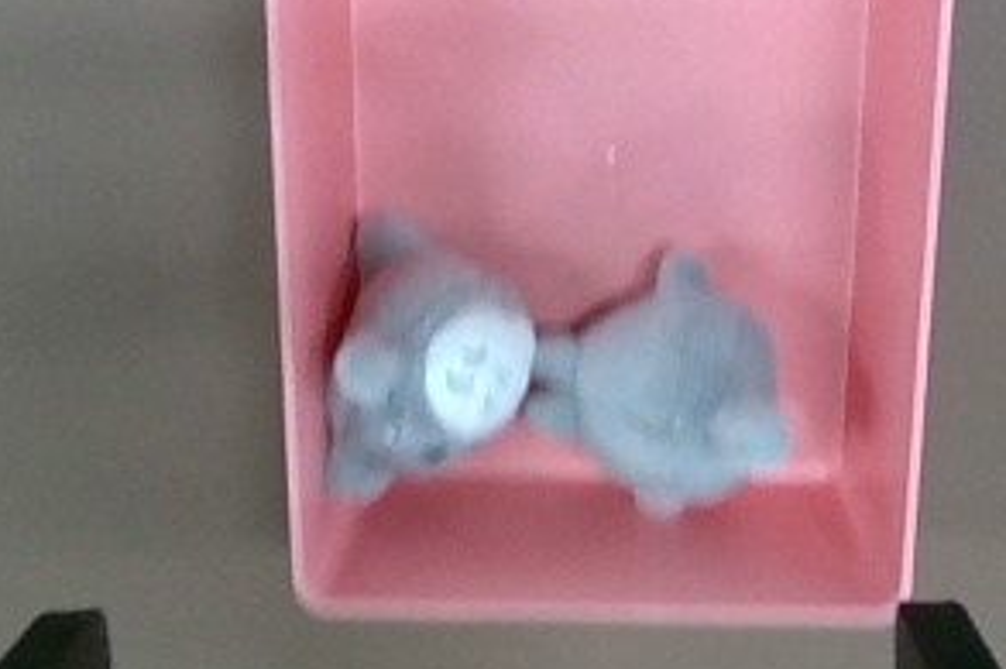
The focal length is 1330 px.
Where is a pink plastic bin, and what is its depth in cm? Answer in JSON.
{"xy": [602, 18], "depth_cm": 56.6}
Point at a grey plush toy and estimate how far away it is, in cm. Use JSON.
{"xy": [664, 389], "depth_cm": 53.7}
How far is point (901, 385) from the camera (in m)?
0.52
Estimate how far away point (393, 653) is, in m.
0.64
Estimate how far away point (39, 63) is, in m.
0.58
